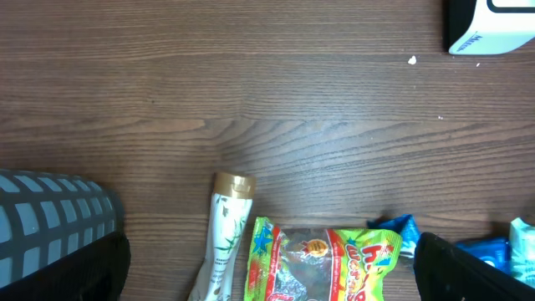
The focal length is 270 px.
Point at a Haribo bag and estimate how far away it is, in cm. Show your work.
Pixel: (318, 264)
Endpoints: (249, 258), (388, 272)
Size in pixels = sqrt((388 - 249)**2 + (272 - 258)**2) = 140 px
True size ~ 16.4 cm
Depth = focal length * true size / size in pixels = 270 * 16.4 / 140 = 31.6 cm
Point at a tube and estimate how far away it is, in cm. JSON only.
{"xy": [235, 185], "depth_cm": 30.3}
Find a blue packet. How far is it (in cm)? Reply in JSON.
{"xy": [489, 250], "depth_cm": 31.9}
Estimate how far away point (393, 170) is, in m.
0.354
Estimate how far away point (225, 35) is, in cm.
36.4
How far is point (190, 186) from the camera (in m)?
0.351
